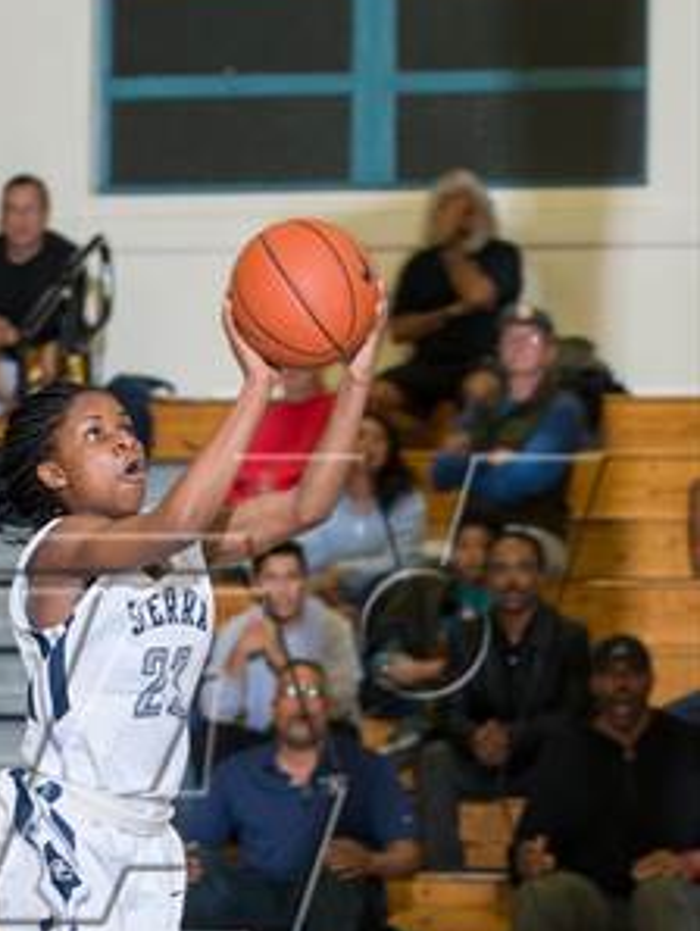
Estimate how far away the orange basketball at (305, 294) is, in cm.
609.6
